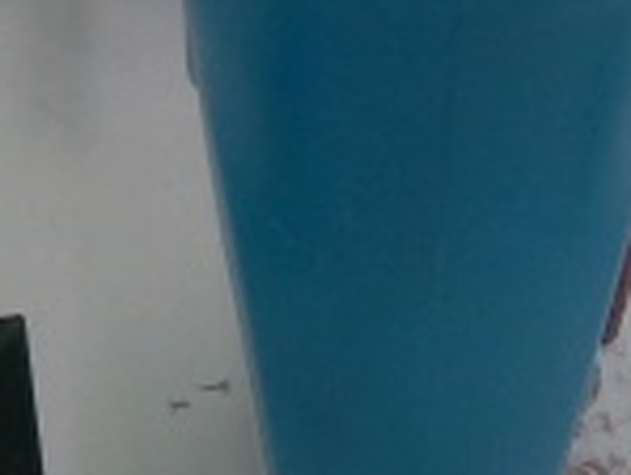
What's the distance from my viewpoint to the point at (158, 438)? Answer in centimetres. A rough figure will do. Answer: 21 centimetres
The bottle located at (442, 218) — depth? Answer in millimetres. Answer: 74 millimetres
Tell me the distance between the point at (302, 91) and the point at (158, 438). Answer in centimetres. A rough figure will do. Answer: 16 centimetres
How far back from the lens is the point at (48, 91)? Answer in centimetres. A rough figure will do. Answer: 30 centimetres
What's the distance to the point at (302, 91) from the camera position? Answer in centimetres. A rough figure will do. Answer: 7 centimetres
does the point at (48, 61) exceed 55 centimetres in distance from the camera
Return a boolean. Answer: false
